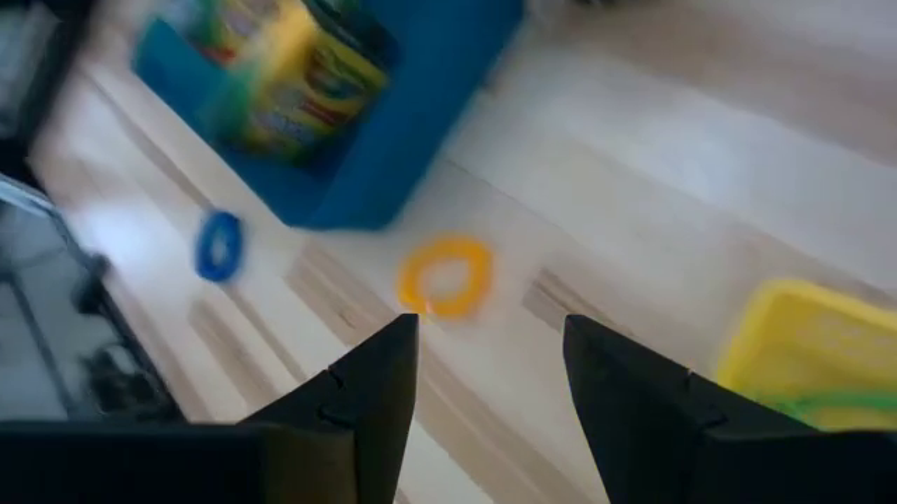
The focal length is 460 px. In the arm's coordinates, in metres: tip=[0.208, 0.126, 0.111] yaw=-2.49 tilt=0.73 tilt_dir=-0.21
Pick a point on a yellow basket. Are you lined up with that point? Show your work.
Yellow basket: pixel (822, 349)
Spot straight below the gripper: (604, 332)
Error right in the image ~ 0.081 m
Error up in the image ~ -0.006 m
Image right, in the arm's axes = (cos(yaw), sin(yaw)) = (cos(-2.49), sin(-2.49)) = (-0.795, -0.606)
Image up, in the arm's axes = (-sin(yaw), cos(yaw)) = (0.606, -0.795)
Move = error right * image right + error up * image up = 0.081 * (-0.795, -0.606) + (-0.006) * (0.606, -0.795) = (-0.068, -0.044) m
Target = tip + move = (0.208, 0.126) + (-0.068, -0.044) = (0.140, 0.082) m
Length of the move = sqrt((-0.068)**2 + (-0.044)**2) = 0.081 m
Lined up (within 0.02 m)? 0.081 >= 0.02, so no
